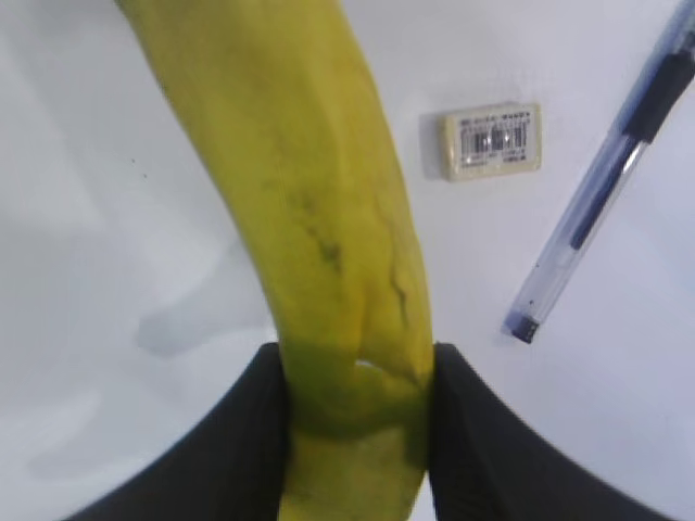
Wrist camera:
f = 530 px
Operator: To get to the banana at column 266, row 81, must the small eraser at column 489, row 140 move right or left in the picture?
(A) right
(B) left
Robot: (B)
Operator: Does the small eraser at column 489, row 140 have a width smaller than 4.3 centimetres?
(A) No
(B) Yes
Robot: (B)
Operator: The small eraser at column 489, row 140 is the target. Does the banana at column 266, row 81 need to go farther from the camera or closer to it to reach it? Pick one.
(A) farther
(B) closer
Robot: (A)
